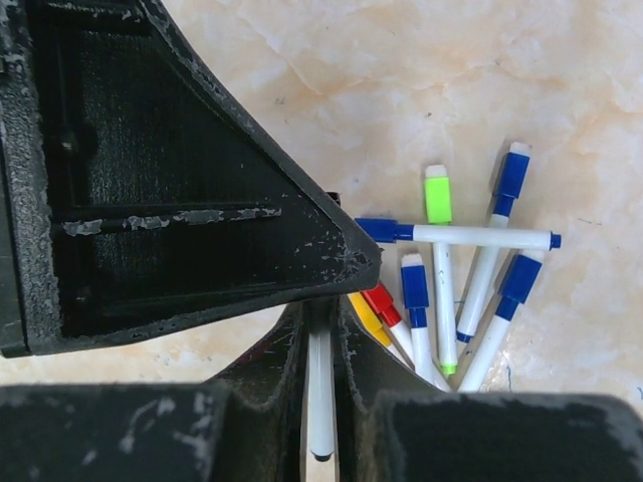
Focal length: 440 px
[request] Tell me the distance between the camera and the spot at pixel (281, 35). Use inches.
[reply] around 10.2 inches
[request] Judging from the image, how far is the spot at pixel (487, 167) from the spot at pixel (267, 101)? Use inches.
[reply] around 5.2 inches
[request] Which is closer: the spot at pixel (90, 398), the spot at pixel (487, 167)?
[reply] the spot at pixel (90, 398)
